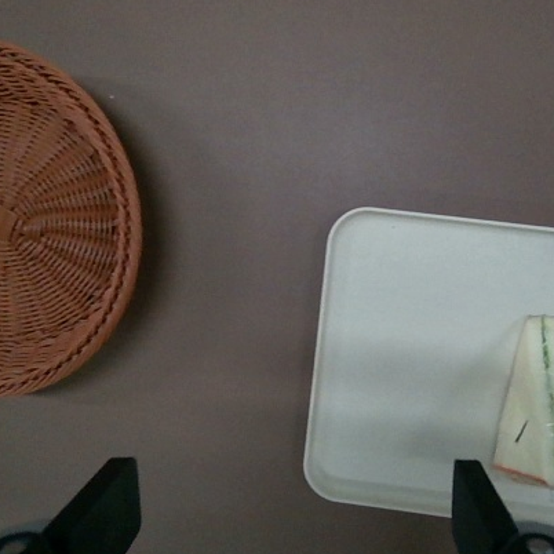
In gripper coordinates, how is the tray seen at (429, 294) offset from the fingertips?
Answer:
3.6 inches right, 0.1 inches up and 12.0 inches forward to get there.
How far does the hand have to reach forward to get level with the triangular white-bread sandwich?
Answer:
Close to 8.2 inches.
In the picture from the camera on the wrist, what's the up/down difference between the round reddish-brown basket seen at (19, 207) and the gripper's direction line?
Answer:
Just 3.0 inches up.
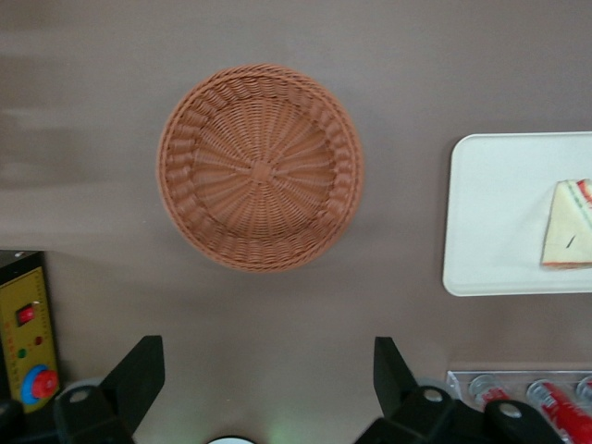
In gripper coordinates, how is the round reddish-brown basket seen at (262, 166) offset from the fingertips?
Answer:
1.6 inches left, 3.1 inches up and 15.8 inches forward to get there.
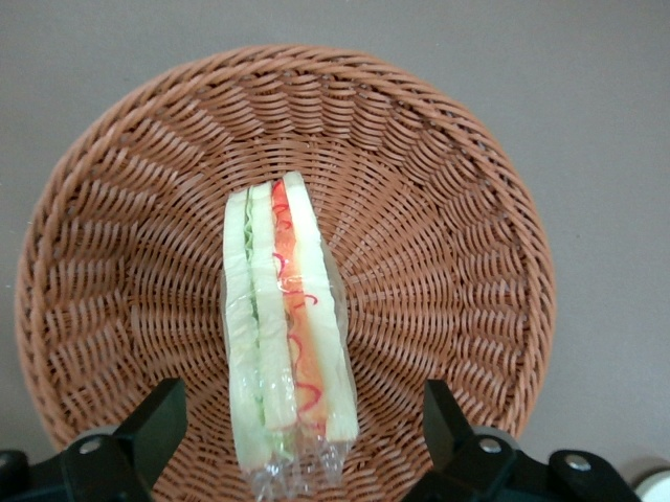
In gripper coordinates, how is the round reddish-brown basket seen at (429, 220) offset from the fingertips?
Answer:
2.9 inches right, 2.3 inches up and 4.4 inches forward to get there.
